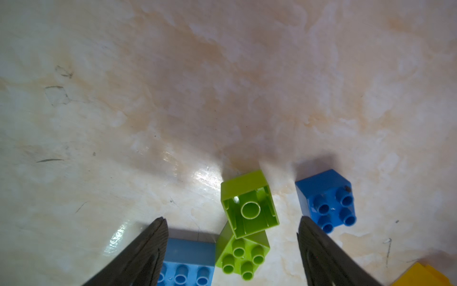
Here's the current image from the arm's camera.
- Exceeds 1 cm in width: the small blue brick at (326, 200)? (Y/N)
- Y
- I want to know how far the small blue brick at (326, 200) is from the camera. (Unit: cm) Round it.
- 11 cm
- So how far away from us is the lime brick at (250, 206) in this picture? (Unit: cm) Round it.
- 11 cm
